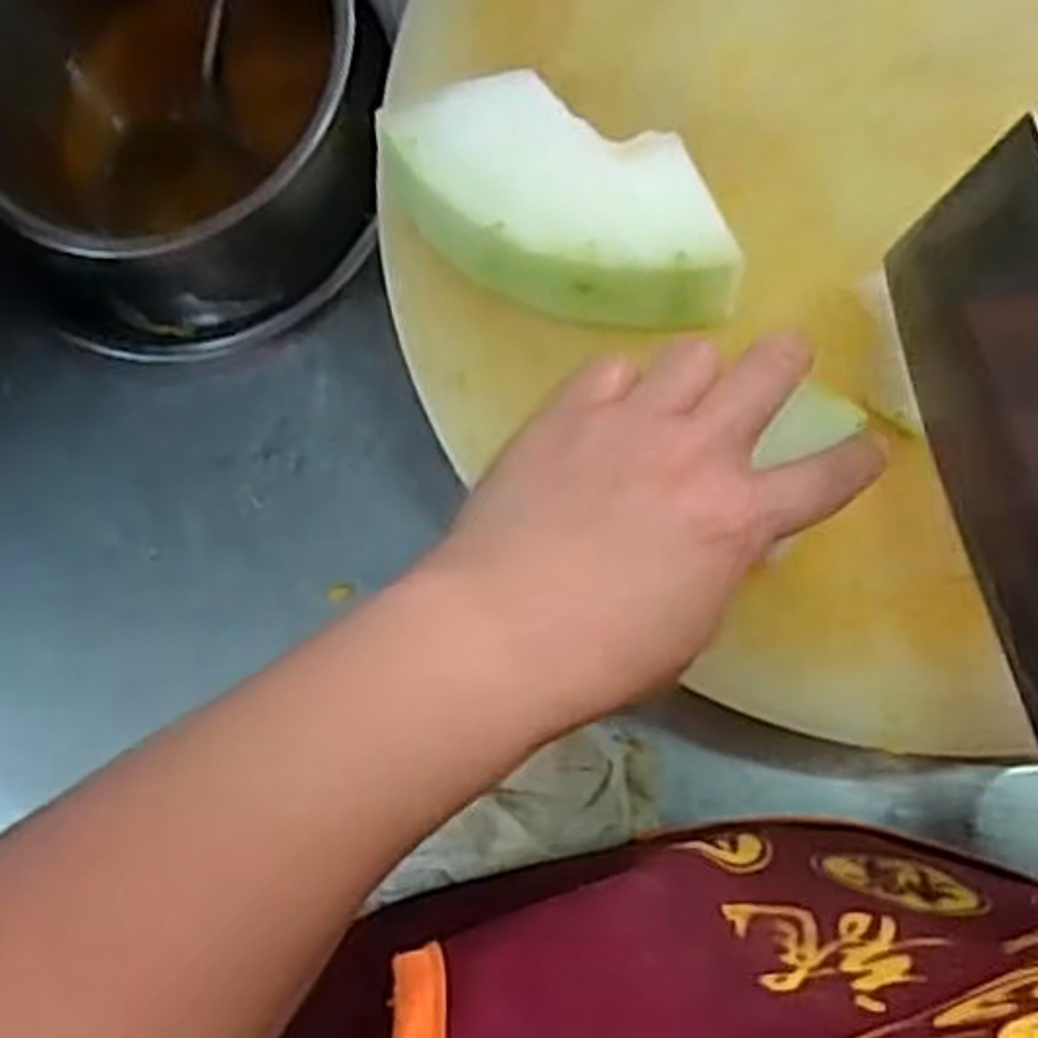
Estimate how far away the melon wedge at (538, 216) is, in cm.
42.3
